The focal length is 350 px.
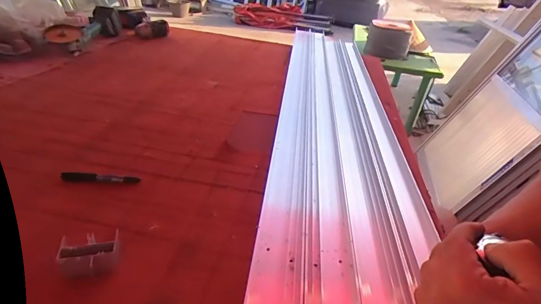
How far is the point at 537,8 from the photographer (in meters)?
2.182

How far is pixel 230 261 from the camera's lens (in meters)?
0.507

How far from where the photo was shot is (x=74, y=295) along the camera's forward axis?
427 millimetres

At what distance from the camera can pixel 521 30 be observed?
220.1cm

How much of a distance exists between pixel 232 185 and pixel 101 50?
89.6 centimetres

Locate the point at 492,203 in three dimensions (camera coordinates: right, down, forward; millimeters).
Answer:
(934, 217, 1487)

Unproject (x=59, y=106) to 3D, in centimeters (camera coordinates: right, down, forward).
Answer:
(-51.2, -11.1, 85.6)

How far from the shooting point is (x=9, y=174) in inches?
24.54

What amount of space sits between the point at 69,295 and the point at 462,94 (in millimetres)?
2742

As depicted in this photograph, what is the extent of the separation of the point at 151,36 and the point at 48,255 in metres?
1.127

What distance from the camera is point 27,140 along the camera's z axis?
0.721 m

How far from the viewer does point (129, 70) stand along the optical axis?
1.116 m

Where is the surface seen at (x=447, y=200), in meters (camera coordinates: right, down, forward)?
(0.837, 0.231, 1.672)

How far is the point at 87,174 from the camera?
2.065 ft

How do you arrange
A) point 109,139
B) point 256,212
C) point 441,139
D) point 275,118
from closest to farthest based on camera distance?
point 256,212
point 109,139
point 275,118
point 441,139

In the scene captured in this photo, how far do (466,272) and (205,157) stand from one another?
1.831 feet

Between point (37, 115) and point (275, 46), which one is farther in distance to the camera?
point (275, 46)

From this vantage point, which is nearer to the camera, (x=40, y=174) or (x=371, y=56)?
(x=40, y=174)

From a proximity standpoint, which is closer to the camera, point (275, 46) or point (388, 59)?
point (275, 46)

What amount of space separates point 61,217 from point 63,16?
3.760 ft

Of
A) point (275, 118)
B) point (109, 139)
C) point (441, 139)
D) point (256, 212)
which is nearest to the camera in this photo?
point (256, 212)

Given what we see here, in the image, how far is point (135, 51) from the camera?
127.6 cm

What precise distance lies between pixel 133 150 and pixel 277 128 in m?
0.321
